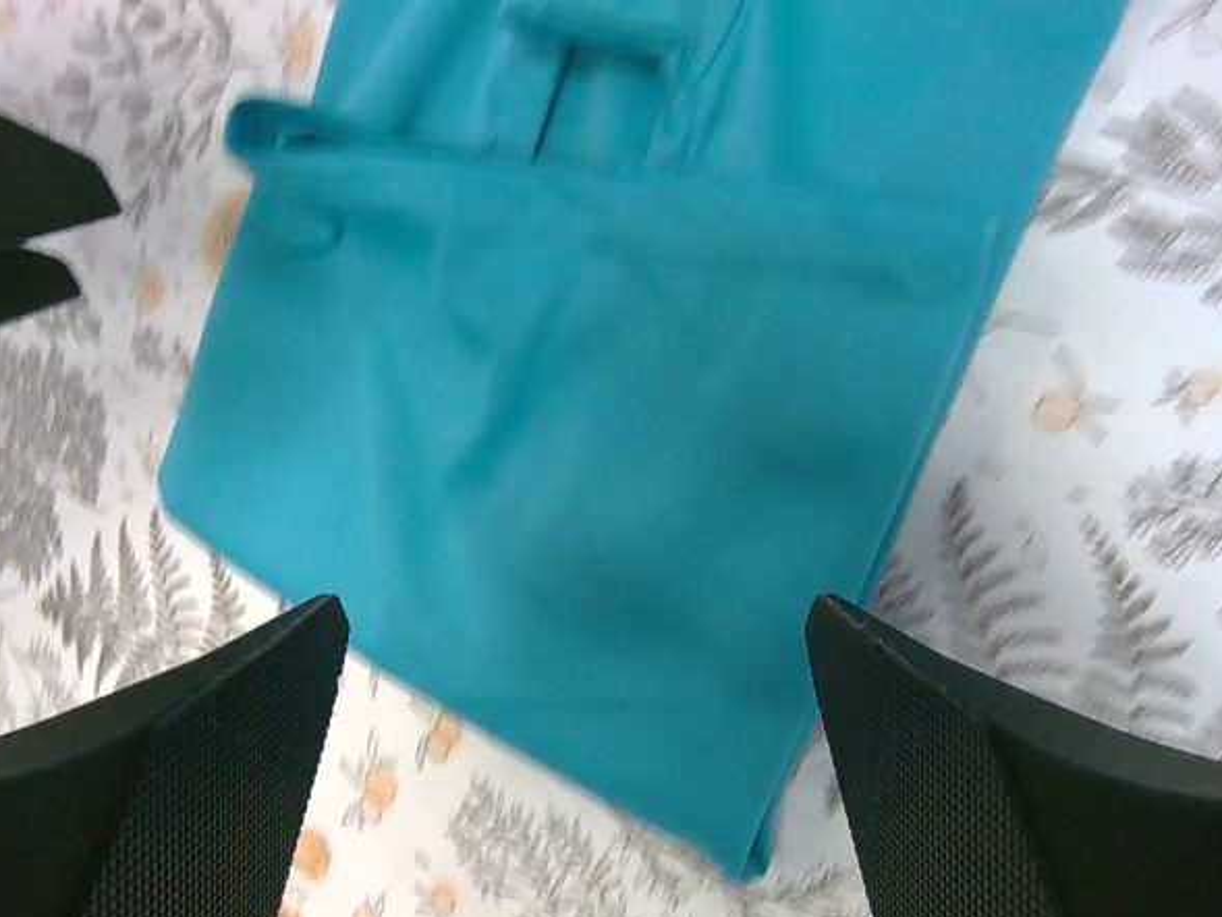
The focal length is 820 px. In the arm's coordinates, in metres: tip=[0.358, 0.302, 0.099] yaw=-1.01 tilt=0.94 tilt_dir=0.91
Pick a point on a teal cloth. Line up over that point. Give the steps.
Teal cloth: pixel (606, 291)
Spot straight below the gripper: (689, 579)
Gap right in the picture: about -0.020 m
Gap up in the picture: about 0.074 m
Picture right, in the arm's axes = (cos(yaw), sin(yaw)) = (cos(-1.01), sin(-1.01)) = (0.532, -0.847)
Picture up, in the arm's axes = (-sin(yaw), cos(yaw)) = (0.847, 0.532)
Move = gap right * picture right + gap up * picture up = -0.020 * (0.532, -0.847) + 0.074 * (0.847, 0.532) = (0.052, 0.056) m
Target = tip + move = (0.358, 0.302) + (0.052, 0.056) = (0.410, 0.358) m
Distance to move = sqrt(0.052^2 + 0.056^2) = 0.076 m
Lined up before the move (within 0.02 m)? 0.076 >= 0.02, so no
